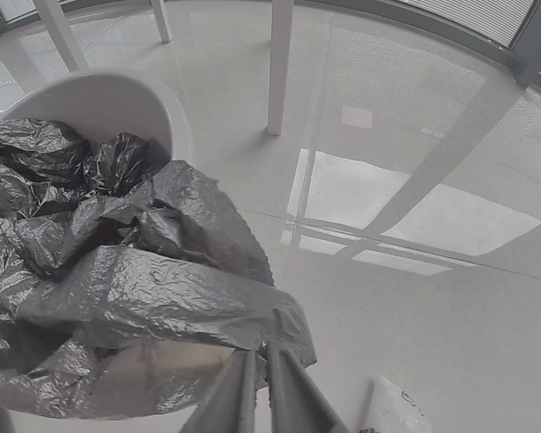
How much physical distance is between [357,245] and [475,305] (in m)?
0.224

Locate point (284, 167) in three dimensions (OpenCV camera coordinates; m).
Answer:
(0.024, -0.082, 0.406)

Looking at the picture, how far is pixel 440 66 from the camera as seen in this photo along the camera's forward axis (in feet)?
1.985

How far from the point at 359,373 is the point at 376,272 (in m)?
0.139

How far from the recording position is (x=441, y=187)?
0.404m

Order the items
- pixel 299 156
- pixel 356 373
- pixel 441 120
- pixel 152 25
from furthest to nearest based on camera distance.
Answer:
1. pixel 152 25
2. pixel 441 120
3. pixel 299 156
4. pixel 356 373

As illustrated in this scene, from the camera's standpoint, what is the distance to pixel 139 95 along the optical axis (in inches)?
5.75

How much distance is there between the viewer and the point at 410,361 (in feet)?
0.919

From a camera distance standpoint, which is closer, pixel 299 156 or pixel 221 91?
pixel 299 156

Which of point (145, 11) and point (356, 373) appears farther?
point (145, 11)

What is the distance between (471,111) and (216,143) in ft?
2.138

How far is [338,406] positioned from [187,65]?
730mm

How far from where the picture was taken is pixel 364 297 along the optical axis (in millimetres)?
319

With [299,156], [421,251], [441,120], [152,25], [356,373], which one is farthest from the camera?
[152,25]

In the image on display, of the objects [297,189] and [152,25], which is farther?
[152,25]

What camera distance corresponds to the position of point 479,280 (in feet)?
1.083

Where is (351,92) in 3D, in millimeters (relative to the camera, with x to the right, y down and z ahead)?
(184, -275, 505)

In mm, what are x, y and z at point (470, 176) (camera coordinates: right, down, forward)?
(407, -81, 421)

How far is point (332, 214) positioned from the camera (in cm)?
37.2

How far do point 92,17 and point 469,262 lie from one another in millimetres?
1516

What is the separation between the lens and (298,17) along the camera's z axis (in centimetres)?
67.7

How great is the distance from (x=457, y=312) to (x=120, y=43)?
1.067m

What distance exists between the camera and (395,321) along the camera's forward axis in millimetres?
305
